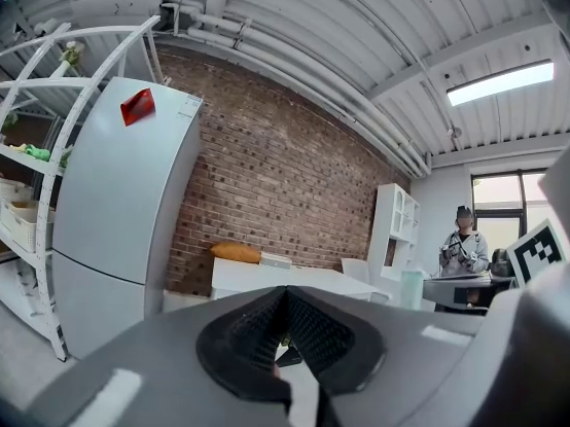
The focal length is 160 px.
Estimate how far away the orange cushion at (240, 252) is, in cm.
113.3
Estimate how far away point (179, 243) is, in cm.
103.8
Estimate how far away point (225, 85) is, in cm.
118.5
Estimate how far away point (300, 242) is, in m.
1.519
